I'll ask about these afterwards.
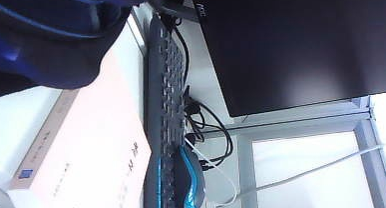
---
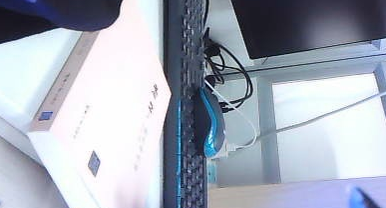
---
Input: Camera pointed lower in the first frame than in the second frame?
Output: No
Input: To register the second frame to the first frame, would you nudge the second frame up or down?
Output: Down
